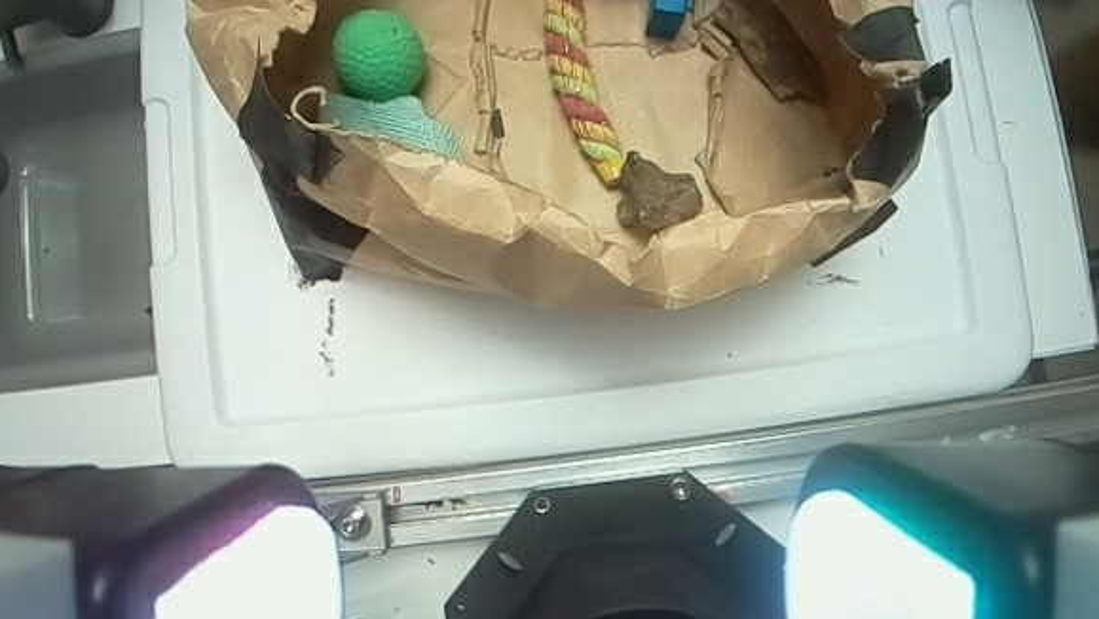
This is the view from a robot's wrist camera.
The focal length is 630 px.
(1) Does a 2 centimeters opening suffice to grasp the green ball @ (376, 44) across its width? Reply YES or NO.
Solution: NO.
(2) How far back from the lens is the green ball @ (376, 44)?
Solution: 26.9 centimeters.
